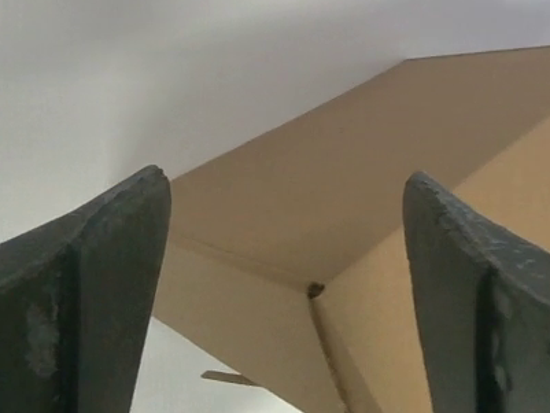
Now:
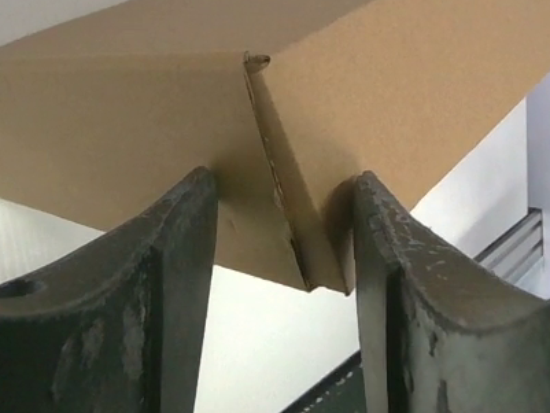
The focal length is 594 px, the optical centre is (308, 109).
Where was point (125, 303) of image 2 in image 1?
on the gripper
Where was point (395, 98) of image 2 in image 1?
hidden
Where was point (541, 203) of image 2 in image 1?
out of view
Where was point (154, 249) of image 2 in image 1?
on the gripper
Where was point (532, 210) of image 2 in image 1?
out of view
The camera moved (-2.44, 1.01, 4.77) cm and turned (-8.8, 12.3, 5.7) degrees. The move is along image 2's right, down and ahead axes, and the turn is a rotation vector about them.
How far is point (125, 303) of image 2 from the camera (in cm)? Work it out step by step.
Match in image 1: it moves with the camera, so can't triangulate
Depth: about 7.2 cm
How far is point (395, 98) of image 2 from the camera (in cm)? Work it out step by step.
Match in image 1: hidden, so can't triangulate
Depth: about 17.0 cm
